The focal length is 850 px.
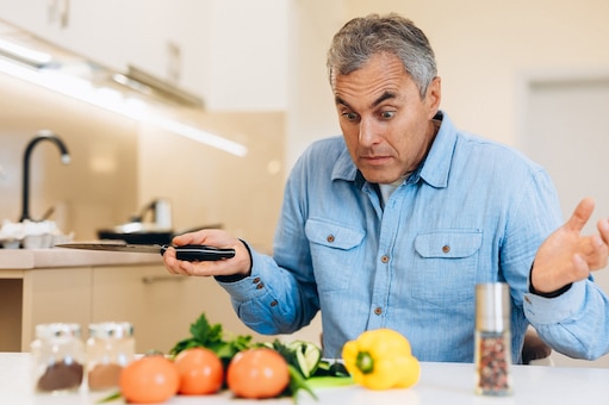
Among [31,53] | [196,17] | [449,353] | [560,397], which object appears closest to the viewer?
[560,397]

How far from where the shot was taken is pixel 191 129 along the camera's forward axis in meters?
4.14

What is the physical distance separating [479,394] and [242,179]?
3123 mm

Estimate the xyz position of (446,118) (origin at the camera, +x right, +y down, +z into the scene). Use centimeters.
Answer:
(31, -18, 185)

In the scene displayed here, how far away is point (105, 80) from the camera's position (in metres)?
3.38

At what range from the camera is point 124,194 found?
4.05 meters

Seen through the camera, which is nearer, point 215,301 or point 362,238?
point 362,238

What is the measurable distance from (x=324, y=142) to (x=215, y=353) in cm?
101

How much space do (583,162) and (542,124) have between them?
0.38 metres

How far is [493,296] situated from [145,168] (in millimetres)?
3310

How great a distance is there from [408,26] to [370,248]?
1.53 ft

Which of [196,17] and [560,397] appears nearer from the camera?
[560,397]

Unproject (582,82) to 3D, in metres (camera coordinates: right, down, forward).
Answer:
(1.93, -0.83, 5.92)

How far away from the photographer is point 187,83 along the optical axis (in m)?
3.86

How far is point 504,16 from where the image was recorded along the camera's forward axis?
6043mm

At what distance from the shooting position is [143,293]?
2736mm

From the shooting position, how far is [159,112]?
4171mm

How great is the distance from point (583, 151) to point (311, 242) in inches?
176

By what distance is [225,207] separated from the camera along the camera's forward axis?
13.4ft

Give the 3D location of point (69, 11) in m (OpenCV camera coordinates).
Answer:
(-0.77, -0.63, 2.78)

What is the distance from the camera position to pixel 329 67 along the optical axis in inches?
69.0

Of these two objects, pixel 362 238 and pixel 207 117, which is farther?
pixel 207 117

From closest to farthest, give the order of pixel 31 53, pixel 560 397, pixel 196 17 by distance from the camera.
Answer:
pixel 560 397
pixel 31 53
pixel 196 17
